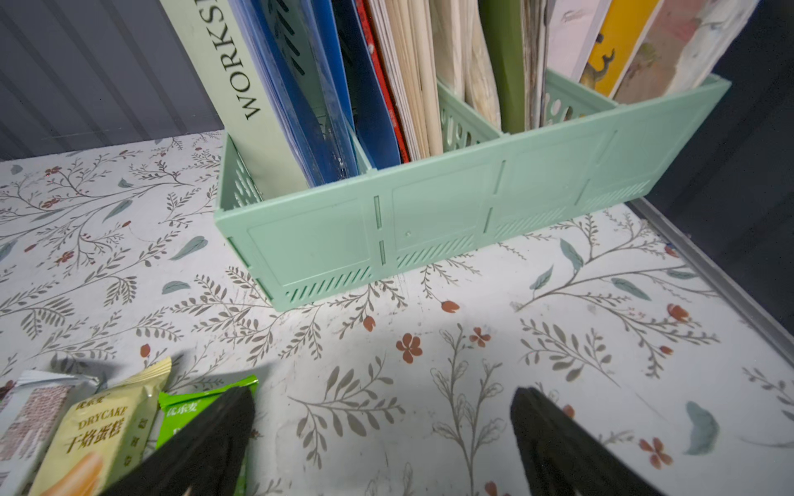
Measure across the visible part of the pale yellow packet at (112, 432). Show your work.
Real size ≈ 4.8 cm
Edges: (67, 412), (144, 447)
Size in pixels = √((144 - 67)² + (447 - 412)²) = 85 px
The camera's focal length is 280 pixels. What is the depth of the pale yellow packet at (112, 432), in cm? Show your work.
Distance from the camera = focal length · real size / size in pixels = 280 · 4.8 / 85 = 15.8 cm
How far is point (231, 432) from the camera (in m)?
0.084
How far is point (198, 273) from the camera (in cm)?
23.3
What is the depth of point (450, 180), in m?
0.167
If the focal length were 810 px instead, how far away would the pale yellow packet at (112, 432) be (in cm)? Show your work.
Distance from the camera = focal length · real size / size in pixels = 810 · 4.8 / 85 = 45.7 cm
